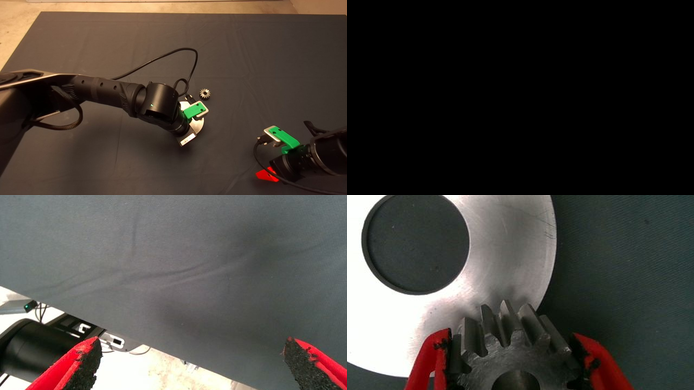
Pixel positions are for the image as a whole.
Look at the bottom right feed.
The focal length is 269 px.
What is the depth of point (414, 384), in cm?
6.9
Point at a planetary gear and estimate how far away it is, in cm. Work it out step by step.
Pixel: (515, 383)
Endpoints: (450, 369), (578, 369)
Apparent size = 578 − 450 = 128 px
Real size ≈ 3.9 cm
Depth = focal length × real size / apparent size = 269 × 3.9 / 128 = 8.2 cm
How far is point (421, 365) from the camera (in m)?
0.075
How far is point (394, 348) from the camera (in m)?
0.130
